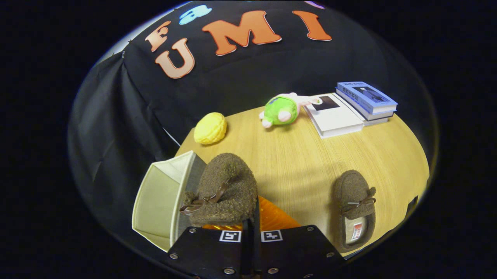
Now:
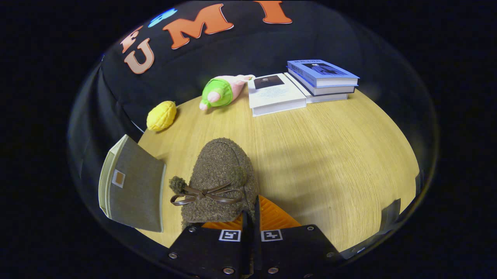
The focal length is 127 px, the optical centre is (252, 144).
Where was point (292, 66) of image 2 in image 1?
[344, 89]
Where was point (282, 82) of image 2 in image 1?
[337, 104]
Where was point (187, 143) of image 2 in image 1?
[254, 161]
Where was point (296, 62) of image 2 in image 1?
[346, 84]
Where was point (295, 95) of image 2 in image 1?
[355, 120]
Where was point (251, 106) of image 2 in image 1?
[321, 129]
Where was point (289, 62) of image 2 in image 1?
[339, 84]
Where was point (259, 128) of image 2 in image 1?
[330, 149]
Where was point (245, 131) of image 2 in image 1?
[318, 152]
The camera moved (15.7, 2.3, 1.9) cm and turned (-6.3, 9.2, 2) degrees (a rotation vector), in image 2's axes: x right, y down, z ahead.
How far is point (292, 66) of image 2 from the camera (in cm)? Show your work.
In image 1: (344, 89)
Lens distortion: too large to triangulate
Depth by eye ≈ 37.9 cm
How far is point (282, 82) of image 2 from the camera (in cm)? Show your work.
In image 1: (337, 104)
Lens distortion: too large to triangulate
Depth by eye ≈ 40.7 cm
